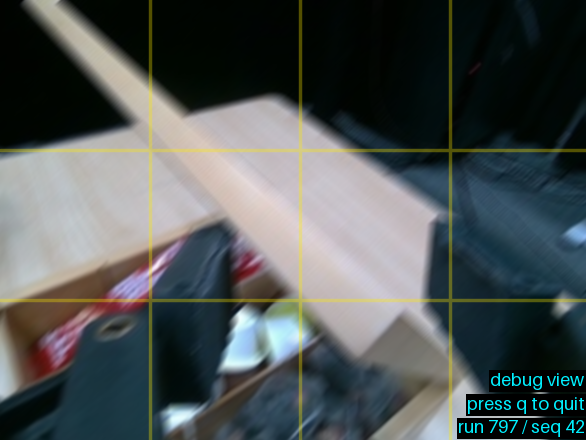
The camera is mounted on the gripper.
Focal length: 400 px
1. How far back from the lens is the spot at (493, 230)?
About 1.52 m.
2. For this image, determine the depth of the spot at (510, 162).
Roughly 1.91 m.
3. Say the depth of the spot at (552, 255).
Estimated at 1.44 m.
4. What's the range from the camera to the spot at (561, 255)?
About 1.44 m.
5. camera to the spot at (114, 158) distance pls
I'd estimate 0.53 m.
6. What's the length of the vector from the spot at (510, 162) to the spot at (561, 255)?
Around 0.63 m.
